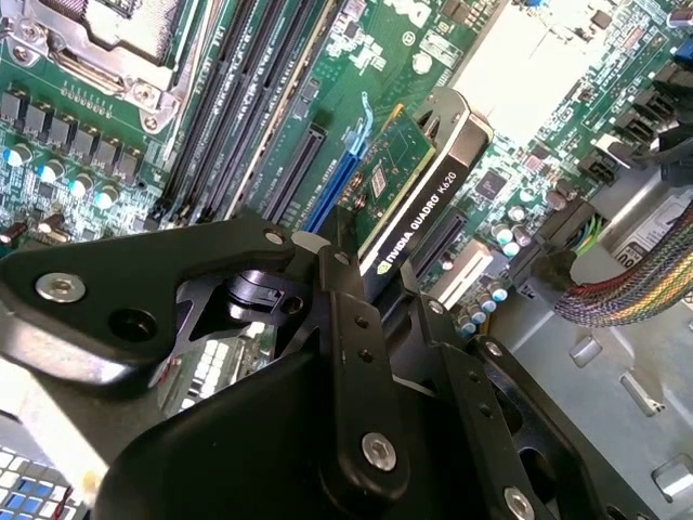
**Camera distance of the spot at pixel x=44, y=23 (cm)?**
17.1

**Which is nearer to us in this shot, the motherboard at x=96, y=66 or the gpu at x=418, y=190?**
gpu

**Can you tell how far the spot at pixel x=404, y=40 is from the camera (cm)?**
17.9

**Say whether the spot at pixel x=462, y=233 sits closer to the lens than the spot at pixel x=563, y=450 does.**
No.

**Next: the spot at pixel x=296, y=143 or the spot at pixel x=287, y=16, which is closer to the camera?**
spot at pixel x=287, y=16

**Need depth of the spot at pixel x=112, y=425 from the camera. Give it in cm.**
6.1

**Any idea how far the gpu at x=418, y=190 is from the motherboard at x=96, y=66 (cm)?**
15.0

